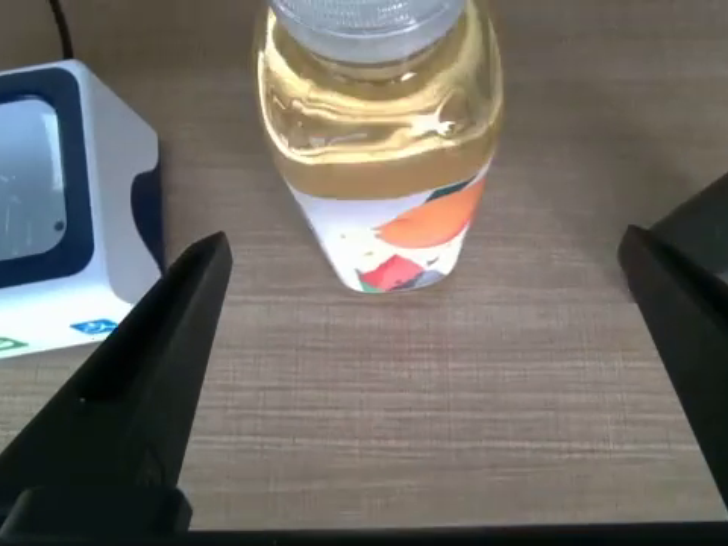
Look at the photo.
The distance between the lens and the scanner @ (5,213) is 0.207 m.
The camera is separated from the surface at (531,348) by 0.230 m.
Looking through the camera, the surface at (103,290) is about 0.196 m away.
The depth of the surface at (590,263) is 0.239 m.
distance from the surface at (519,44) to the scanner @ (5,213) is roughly 0.270 m
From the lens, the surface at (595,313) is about 0.232 m away.
